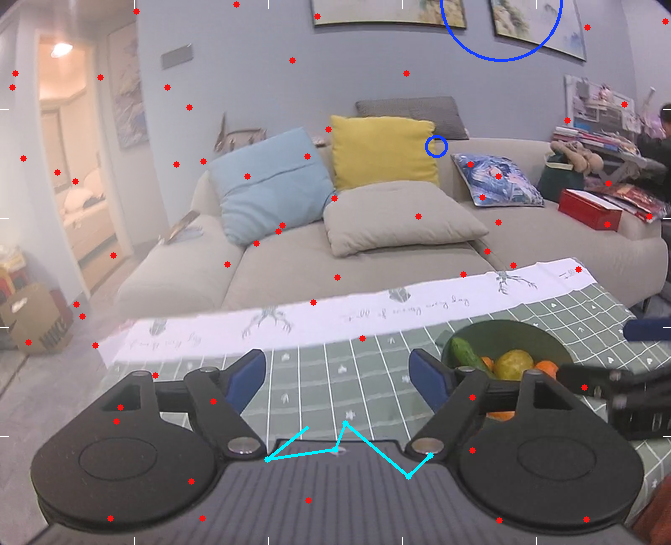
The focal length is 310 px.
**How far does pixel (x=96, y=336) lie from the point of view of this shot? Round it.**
Roughly 137 centimeters

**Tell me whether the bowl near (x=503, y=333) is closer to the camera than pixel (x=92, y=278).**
Yes

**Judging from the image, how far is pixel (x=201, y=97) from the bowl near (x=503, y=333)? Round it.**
Roughly 154 centimeters

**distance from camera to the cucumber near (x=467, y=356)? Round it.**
Roughly 39 centimeters

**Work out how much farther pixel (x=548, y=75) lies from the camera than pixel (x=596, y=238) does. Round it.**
Roughly 41 centimeters

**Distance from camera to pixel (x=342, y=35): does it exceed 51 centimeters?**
Yes

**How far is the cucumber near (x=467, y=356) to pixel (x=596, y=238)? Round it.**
Roughly 89 centimeters

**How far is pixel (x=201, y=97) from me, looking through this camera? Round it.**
Roughly 121 centimeters

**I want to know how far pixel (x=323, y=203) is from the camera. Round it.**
Roughly 111 centimeters

